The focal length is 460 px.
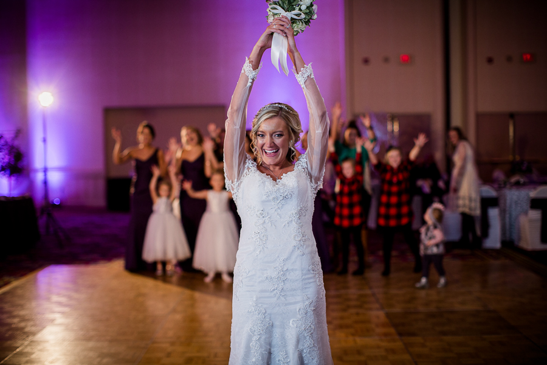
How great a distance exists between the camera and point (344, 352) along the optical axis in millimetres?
2994

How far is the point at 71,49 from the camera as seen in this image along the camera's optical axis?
11672mm

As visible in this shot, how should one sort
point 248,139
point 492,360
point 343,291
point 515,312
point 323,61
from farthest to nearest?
1. point 323,61
2. point 248,139
3. point 343,291
4. point 515,312
5. point 492,360

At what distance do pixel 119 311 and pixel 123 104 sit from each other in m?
8.67

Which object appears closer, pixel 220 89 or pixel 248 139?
pixel 248 139

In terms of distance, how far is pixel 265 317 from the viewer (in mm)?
1790

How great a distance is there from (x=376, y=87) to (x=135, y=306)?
6.80 metres

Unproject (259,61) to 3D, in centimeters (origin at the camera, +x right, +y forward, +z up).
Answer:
(-6, 185, 49)

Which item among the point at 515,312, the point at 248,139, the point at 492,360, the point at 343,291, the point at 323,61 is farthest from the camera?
the point at 323,61

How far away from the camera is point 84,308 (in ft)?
13.2

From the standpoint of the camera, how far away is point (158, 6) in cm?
1155

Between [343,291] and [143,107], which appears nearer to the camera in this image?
[343,291]

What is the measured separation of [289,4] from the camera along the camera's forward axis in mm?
1772

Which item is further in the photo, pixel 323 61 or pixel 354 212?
pixel 323 61

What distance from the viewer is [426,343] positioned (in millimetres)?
3145

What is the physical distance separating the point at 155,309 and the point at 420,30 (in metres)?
7.70

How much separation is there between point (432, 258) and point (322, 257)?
1134 millimetres

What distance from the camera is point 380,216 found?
16.5ft

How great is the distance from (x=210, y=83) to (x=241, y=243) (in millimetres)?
10132

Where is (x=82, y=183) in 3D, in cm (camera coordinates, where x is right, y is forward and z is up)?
(-491, 1180, -2)

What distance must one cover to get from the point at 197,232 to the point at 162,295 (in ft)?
3.51

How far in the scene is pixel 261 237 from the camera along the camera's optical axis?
1.82 m

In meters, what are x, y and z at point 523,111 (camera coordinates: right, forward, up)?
(5.04, 9.26, 1.43)
